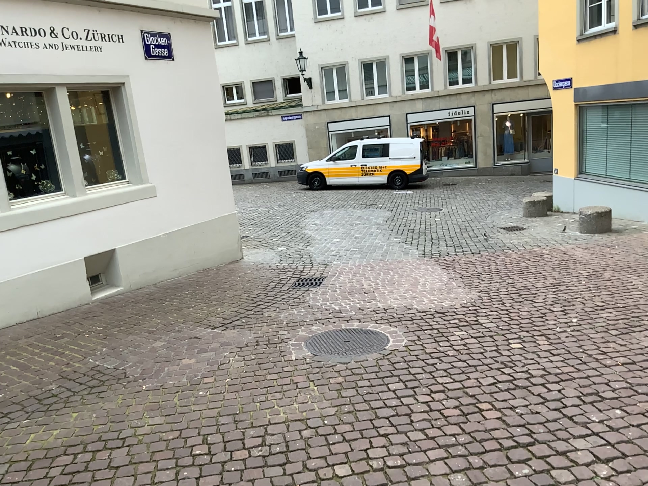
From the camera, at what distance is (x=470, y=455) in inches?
104

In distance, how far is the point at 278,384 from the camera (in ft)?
12.2

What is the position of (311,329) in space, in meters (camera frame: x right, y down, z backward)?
(-0.06, 0.78, -4.89)

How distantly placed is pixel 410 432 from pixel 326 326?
2.08m

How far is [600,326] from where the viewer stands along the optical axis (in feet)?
14.3

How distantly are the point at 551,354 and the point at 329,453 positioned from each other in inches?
77.7

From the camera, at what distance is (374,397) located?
3.40m

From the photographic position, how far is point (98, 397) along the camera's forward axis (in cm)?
375

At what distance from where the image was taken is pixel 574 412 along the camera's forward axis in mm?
2988

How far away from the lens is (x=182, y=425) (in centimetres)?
323

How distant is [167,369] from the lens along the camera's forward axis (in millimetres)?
4176

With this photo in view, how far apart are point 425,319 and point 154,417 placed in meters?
2.59

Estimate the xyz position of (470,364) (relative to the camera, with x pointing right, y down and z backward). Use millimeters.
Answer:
(1080, 859, -3805)

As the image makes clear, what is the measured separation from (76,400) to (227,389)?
107 centimetres

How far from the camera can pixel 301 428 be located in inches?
121

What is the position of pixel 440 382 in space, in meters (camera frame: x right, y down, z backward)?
(0.81, 0.92, -3.55)
